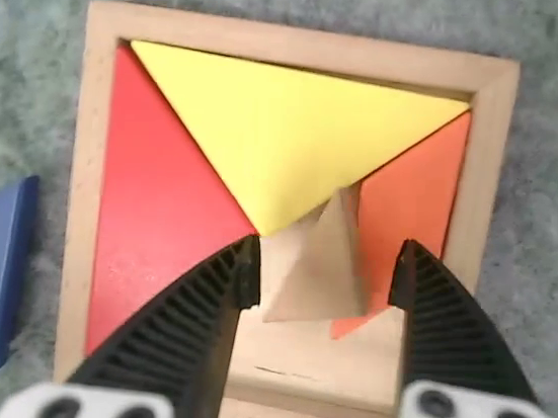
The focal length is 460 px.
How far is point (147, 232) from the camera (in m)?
0.139
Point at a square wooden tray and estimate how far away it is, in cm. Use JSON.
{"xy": [297, 43], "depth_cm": 12.9}
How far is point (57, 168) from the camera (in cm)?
15.1
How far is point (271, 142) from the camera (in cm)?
13.2
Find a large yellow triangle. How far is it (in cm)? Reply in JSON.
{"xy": [287, 134], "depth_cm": 13.2}
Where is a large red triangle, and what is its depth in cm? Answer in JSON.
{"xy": [160, 199], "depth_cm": 13.8}
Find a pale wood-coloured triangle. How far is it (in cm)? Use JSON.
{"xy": [312, 275], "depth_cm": 14.0}
